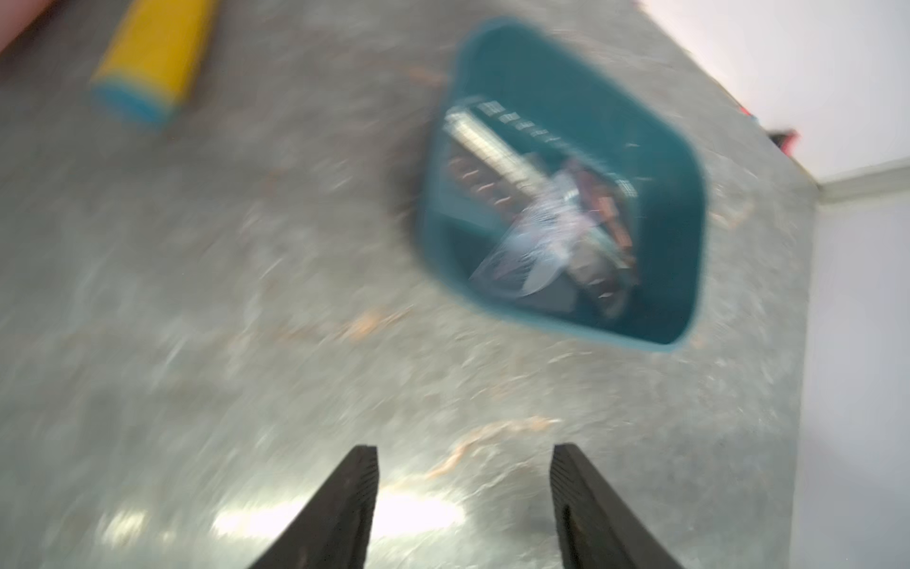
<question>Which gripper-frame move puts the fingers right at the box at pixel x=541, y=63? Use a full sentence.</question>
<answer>Getting the fingertips onto the box at pixel x=541, y=63 requires moving 56 mm right, 112 mm up and 184 mm forward.</answer>
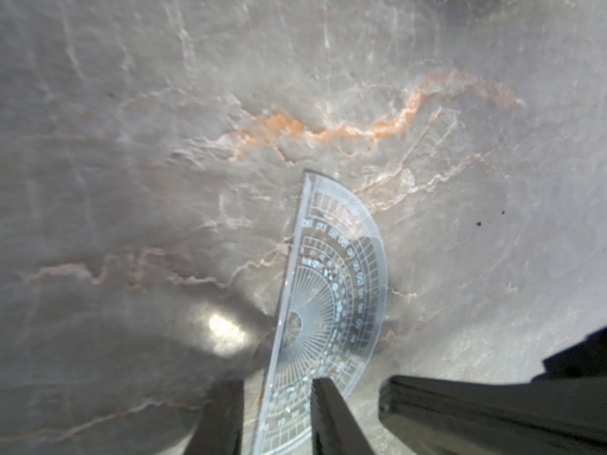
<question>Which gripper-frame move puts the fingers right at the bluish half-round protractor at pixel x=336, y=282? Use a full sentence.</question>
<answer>Getting the fingertips onto the bluish half-round protractor at pixel x=336, y=282 requires moving 26 mm right, 22 mm up and 29 mm forward.</answer>
